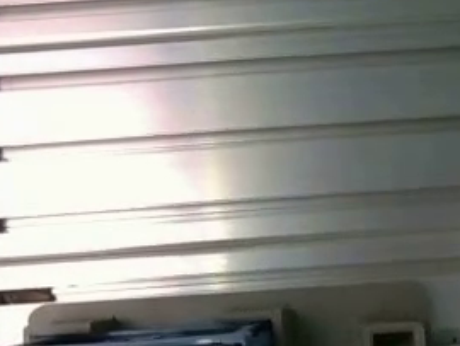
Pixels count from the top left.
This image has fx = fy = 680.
depth of the surface at (283,193)
Its depth is about 37.6 cm.
At what distance from the camera does the surface at (394,217) appear?
36.6 cm.
Say the depth of the surface at (152,322).
36.8 cm or so.
Please estimate how far the surface at (46,191) lies from the surface at (310,287).
Around 15.6 cm, point to point.
Let me check the distance from the surface at (394,217) to the surface at (324,150).
My estimate is 5.4 cm.
How far back from the lens is the surface at (324,150)?
Maybe 37.7 cm.
